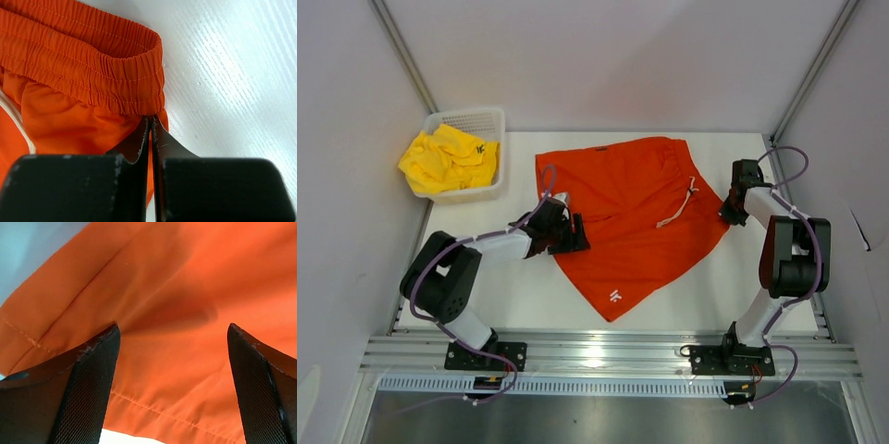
The gripper needs to line up with the orange fabric at (x=237, y=241); what side-to-side move does that take? I need it in m. Answer in a sentence.

The lateral offset of the orange fabric at (x=237, y=241) from the gripper fingertips is 0.044 meters right.

What is the forward (approach-axis) distance from the jaw tips to the orange fabric at (x=237, y=241)? I need it in m. Answer in a sentence.

The approach-axis offset between the TCP and the orange fabric at (x=237, y=241) is 0.054 meters.

